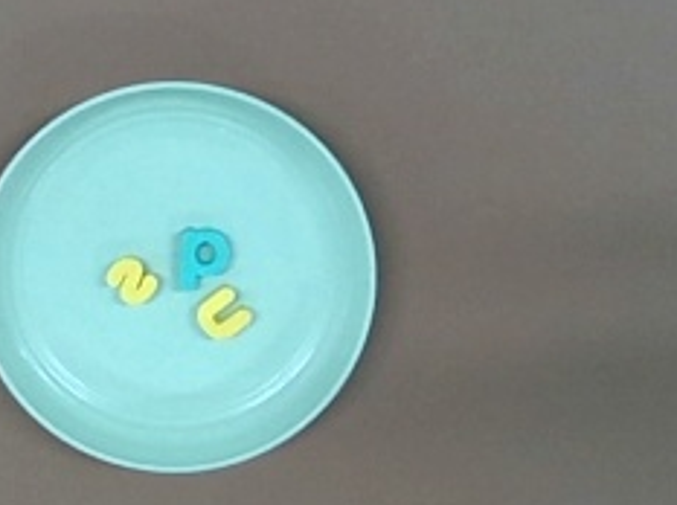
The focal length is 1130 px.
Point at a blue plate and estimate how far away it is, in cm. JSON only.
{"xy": [187, 181], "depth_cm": 56.3}
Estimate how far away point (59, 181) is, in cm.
56.0
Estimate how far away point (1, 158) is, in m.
0.57
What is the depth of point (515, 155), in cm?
56.6
